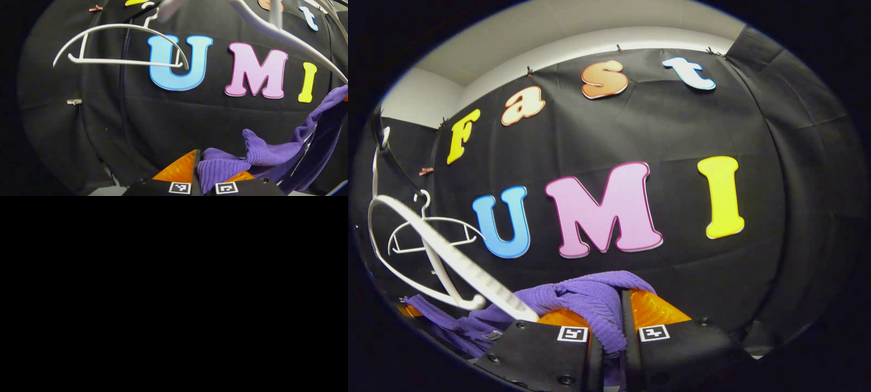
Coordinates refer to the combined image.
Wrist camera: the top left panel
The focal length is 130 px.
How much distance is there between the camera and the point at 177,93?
601mm

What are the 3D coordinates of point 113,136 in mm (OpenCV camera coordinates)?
(-424, 296, 752)

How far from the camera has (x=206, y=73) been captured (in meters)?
0.559

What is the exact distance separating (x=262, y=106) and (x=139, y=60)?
704mm

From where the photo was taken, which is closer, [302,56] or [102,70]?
[302,56]

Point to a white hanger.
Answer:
(278,25)

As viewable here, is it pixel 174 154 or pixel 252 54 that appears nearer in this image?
pixel 252 54

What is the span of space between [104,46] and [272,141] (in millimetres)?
1240

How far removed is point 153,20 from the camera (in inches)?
22.30

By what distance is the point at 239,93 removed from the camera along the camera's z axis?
550 mm

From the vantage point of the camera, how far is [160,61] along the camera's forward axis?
59.6cm

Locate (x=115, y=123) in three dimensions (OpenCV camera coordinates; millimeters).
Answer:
(-376, 183, 728)

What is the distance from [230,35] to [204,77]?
0.282 m

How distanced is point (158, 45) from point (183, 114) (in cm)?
41.2

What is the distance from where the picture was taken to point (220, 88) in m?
0.559

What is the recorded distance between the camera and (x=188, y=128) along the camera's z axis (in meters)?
0.622

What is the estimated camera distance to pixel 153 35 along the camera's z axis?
57.7 centimetres

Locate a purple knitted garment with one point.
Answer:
(286,151)
